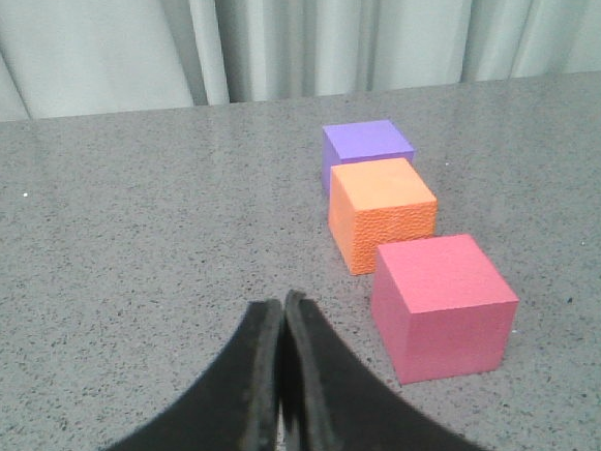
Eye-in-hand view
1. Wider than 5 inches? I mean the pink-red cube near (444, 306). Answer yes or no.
No
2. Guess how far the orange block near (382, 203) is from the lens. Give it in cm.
It's about 34.6 centimetres away.
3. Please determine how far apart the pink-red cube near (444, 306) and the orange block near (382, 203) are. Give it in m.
Roughly 0.099 metres.
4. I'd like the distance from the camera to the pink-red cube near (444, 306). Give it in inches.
Depth: 10.5 inches.
